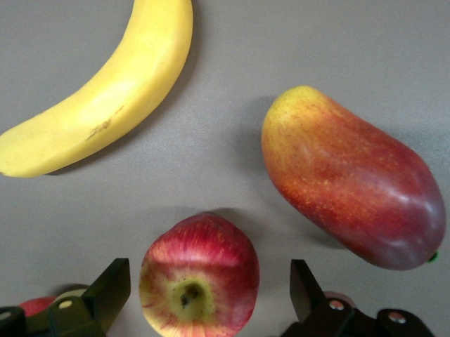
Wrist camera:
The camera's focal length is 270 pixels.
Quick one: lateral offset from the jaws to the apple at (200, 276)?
Left: 0.004 metres
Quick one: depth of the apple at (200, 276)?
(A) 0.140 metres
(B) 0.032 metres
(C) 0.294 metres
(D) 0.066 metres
A
